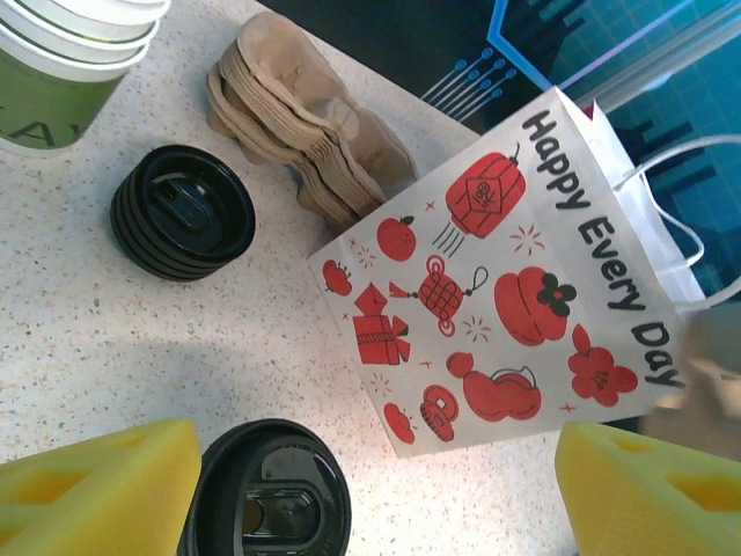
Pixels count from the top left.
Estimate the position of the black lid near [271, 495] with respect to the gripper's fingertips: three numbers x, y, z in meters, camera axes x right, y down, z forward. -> [-0.046, 0.064, 0.108]
